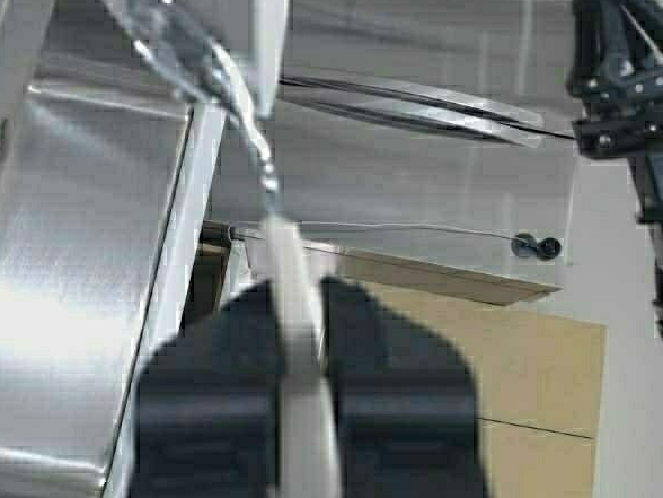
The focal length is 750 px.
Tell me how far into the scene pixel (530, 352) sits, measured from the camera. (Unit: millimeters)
Roughly 2056 millimeters from the viewpoint.

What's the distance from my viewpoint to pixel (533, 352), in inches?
Roughly 81.0 inches.

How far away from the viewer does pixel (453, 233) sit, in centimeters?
Depth: 182.1 centimeters.

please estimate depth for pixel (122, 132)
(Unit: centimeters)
Maybe 67.2 centimeters.

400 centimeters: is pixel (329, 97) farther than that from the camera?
No.

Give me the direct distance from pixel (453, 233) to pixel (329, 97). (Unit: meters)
approx 0.450 meters

